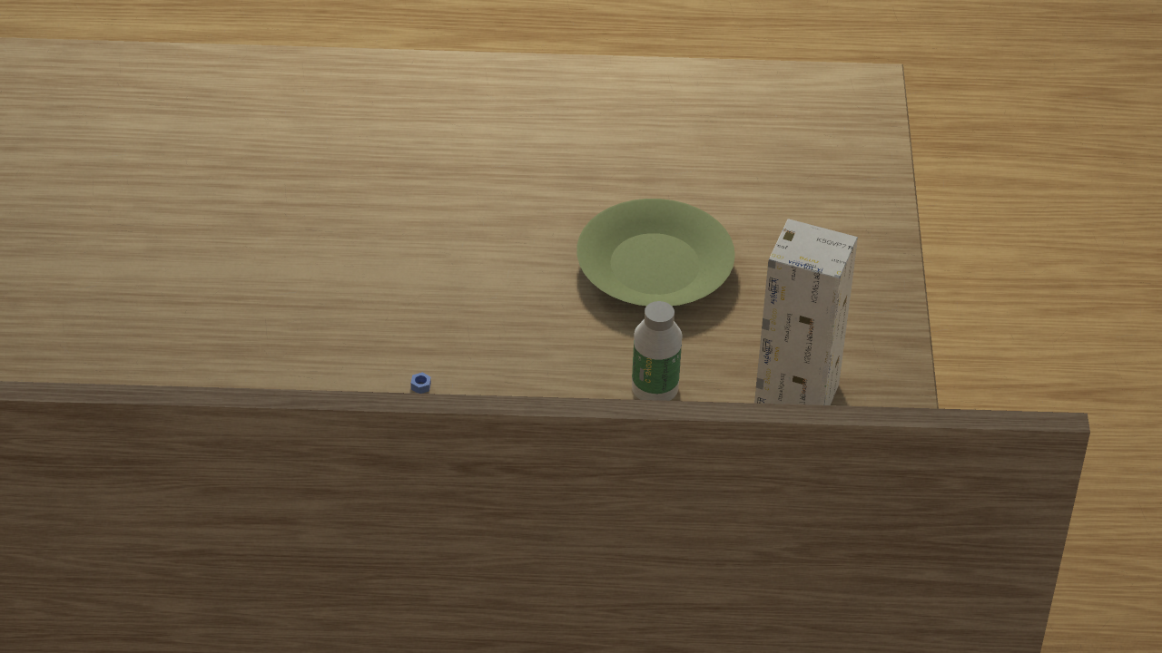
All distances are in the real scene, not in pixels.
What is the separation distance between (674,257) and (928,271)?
98.8cm

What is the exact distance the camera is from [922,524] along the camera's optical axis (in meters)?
2.12

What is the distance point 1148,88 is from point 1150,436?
73.7cm

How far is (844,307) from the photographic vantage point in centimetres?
272.2

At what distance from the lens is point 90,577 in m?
2.18

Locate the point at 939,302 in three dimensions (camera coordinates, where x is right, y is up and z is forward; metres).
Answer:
(0.502, 0.034, 3.820)

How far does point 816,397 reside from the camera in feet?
9.06

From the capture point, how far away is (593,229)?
2.96 metres

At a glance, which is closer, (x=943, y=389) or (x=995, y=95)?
(x=943, y=389)

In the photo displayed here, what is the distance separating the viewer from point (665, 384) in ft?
9.14

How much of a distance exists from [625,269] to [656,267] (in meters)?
0.03

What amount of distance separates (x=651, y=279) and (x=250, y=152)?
19.34 inches

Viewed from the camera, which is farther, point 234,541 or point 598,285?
point 598,285

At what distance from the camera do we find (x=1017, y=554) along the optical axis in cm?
214.0

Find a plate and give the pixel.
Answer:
[655, 252]

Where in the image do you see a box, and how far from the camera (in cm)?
[805,316], 269.0 cm

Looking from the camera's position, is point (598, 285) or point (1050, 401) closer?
point (598, 285)

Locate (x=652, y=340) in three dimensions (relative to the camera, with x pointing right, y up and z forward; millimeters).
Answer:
(72, -14, 2749)

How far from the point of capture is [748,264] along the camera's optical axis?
2.96 meters
